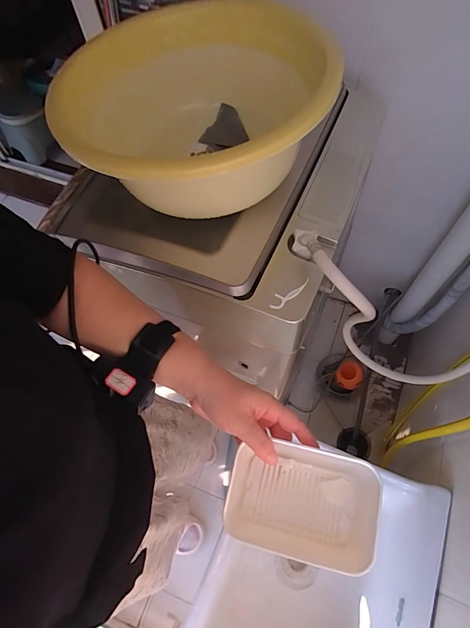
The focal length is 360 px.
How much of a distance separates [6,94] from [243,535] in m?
2.259

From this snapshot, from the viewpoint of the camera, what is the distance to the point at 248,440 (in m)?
0.354

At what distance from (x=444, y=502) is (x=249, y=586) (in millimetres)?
530

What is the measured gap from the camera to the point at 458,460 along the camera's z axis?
30.15 inches

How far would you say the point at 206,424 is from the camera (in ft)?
2.734

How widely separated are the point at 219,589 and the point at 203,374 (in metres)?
0.801

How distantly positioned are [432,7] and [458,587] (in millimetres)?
1095

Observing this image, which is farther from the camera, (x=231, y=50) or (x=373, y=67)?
(x=373, y=67)

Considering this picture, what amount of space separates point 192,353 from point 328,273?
22.8cm

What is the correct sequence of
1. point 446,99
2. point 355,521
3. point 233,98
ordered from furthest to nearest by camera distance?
point 446,99
point 233,98
point 355,521

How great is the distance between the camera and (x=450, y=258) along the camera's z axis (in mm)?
1068

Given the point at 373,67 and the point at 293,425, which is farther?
the point at 373,67

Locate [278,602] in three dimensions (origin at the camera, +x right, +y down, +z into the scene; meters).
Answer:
(0.111, 0.733, 0.911)

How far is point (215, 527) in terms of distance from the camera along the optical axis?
117.7 centimetres

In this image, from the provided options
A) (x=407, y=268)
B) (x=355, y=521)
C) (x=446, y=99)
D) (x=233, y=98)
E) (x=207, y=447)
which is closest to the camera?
(x=355, y=521)

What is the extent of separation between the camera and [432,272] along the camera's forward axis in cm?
113.2

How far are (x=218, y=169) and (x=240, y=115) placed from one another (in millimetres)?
315

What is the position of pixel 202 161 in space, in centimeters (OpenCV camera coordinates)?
(-3.5, -16.4, 39.3)

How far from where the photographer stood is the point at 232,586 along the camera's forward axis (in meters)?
0.906

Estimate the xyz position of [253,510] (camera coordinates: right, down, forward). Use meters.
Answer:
(0.019, 0.203, 0.371)

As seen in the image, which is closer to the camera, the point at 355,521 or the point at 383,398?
the point at 355,521

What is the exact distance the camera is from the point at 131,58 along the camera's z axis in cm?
59.9

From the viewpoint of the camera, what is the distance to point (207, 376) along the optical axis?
0.376 metres
